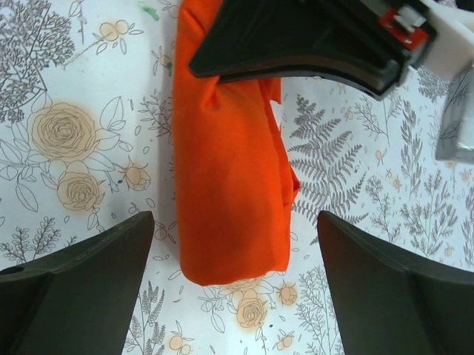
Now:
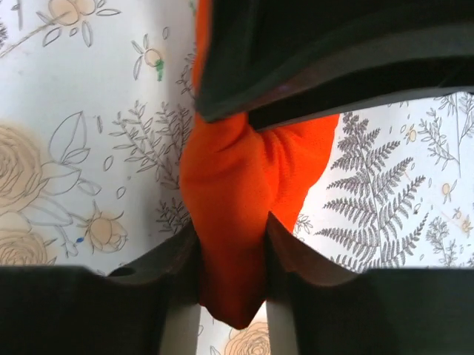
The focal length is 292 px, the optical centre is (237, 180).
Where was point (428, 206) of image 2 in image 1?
[365, 167]
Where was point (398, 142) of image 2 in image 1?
[339, 119]
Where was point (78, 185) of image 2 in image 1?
[118, 144]
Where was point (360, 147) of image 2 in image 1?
[310, 122]
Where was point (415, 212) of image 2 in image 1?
[356, 171]
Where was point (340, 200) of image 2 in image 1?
[298, 160]
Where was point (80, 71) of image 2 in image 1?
[119, 70]
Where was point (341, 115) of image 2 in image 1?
[295, 97]
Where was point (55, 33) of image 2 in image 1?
[104, 46]
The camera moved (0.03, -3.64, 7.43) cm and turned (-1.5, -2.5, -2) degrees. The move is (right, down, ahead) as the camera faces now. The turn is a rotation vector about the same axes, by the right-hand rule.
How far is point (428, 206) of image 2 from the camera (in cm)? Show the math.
In image 1: (365, 167)
Lens distortion: small
Without the rotation = (365, 167) rotated by (1.5, 2.5, 2) degrees = (381, 164)
Parallax in x = 381 - 428 = -47 px
Pixels from centre = 381 - 237 = 144 px
Depth = (focal length * move right - pixels from centre * move ahead) / parallax = (292 * 0.03 - 144 * 7.43) / (-47) = (8.76 - 1069.92) / (-47) = -1061.16 / (-47) = 22.6 cm
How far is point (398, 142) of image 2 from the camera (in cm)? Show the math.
In image 1: (339, 119)
Lens distortion: small
Without the rotation = (339, 119) rotated by (1.5, 2.5, 2) degrees = (356, 114)
Parallax in x = 356 - 398 = -42 px
Pixels from centre = 356 - 237 = 119 px
Depth = (focal length * move right - pixels from centre * move ahead) / parallax = (292 * 0.03 - 119 * 7.43) / (-42) = (8.76 - 884.17) / (-42) = -875.41 / (-42) = 20.8 cm
